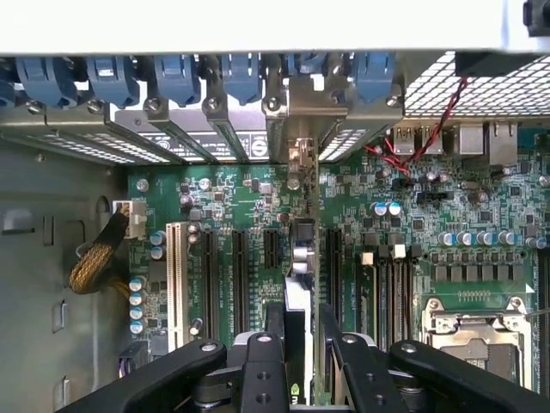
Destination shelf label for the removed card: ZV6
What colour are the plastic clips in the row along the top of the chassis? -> Blue.
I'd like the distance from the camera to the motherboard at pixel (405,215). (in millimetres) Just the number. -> 224
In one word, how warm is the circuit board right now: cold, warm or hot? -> I can't tell; a photo doesn't show its temperature.
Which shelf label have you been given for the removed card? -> ZV6.
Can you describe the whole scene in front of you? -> I'm looking into an open metal computer chassis with a green circuit board full of slots, capacitors and connectors. A row of blue plastic clips runs along the top beside some perforated metal. My black gripper reaches in from the bottom of the view.
